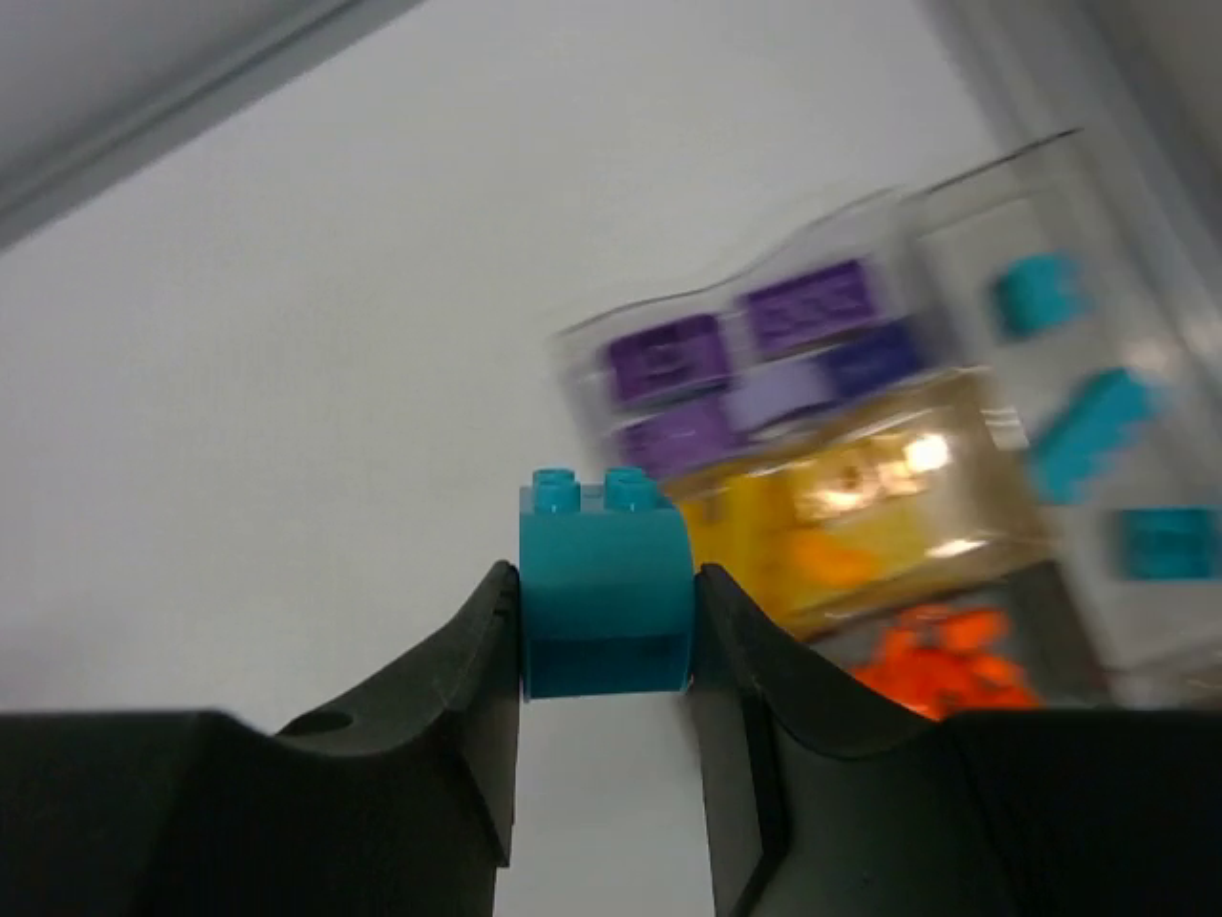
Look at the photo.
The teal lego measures 0.030 metres across.
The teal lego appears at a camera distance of 0.134 metres.
